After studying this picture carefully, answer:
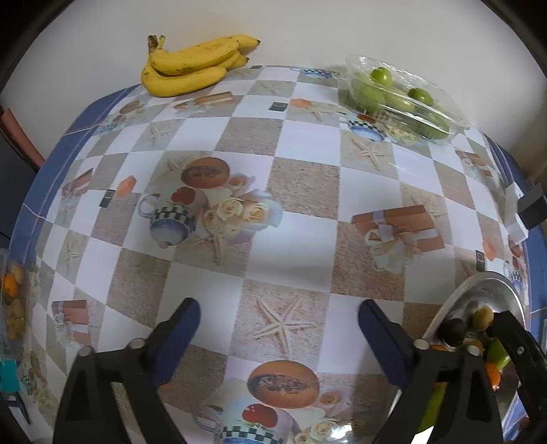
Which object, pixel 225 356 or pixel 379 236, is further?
pixel 379 236

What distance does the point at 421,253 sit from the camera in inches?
6.24

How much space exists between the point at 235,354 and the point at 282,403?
5.2 centimetres

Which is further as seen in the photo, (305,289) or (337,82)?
(337,82)

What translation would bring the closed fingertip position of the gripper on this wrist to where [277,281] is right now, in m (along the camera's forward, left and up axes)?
(0.024, 0.000, 0.004)

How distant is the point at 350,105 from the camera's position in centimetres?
23.6

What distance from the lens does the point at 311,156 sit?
0.196 meters

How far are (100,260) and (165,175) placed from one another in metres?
0.116

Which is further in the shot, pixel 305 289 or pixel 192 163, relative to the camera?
pixel 192 163

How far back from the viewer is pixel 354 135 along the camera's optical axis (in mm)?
209

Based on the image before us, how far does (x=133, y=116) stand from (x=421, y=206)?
1.426 ft

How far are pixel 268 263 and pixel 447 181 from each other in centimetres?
23.8

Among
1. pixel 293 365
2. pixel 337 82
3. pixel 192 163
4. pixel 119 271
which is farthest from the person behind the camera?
pixel 337 82

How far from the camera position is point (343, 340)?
13.7 cm

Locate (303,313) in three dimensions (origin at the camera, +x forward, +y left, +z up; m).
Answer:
(0.146, -0.019, -0.053)

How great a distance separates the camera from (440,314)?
0.362ft

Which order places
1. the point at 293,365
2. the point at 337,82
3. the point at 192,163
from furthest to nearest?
the point at 337,82 → the point at 192,163 → the point at 293,365

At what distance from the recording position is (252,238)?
167 mm

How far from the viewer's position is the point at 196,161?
0.650 ft

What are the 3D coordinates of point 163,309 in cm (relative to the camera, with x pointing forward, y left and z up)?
(14.6, 9.2, -5.6)

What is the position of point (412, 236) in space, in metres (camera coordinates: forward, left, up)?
(0.164, -0.124, 0.003)

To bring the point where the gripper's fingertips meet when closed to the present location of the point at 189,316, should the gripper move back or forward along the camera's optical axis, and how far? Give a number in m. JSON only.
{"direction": "back", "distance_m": 0.042}

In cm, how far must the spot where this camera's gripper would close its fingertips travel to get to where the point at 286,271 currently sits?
3.0

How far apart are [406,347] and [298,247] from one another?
0.363 ft

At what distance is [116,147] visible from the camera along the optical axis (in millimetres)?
221

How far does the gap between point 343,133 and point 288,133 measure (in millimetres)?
64

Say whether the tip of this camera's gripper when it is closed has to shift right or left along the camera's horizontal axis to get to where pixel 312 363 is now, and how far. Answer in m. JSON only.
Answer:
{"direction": "right", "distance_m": 0.026}
